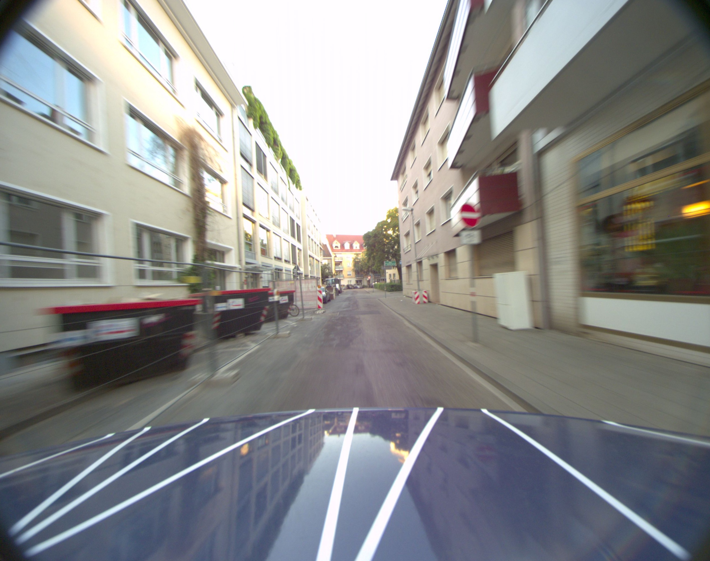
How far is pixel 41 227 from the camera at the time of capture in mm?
7353

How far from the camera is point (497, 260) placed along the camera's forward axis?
8392 millimetres

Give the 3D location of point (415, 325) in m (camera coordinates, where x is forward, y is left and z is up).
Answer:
(9.26, -2.19, -1.55)

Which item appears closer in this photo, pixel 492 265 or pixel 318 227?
pixel 492 265

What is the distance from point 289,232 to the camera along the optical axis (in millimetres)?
27582

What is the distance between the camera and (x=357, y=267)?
7772 cm

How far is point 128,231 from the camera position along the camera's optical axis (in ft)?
26.0

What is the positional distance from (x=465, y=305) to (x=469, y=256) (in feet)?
6.75

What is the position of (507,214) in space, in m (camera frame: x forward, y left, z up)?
(6.40, -3.90, 1.76)

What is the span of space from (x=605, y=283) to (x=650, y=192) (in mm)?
1655

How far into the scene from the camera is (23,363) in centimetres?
544

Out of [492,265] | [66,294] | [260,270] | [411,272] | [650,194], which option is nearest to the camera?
[650,194]

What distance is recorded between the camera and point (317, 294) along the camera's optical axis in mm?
13762

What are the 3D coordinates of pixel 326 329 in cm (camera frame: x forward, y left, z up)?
(926, 109, -170)

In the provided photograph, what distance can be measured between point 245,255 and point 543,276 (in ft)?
52.4

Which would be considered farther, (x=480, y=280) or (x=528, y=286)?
(x=480, y=280)

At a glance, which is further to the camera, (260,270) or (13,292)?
(260,270)

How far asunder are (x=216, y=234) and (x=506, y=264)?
13.1 m

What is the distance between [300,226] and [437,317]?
27.4 metres

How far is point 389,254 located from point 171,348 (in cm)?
3570

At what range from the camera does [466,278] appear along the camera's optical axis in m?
10.0

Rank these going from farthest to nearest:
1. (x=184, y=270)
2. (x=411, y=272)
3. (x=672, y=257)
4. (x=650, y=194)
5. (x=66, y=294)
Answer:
(x=411, y=272) → (x=184, y=270) → (x=66, y=294) → (x=650, y=194) → (x=672, y=257)

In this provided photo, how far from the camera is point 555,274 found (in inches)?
228
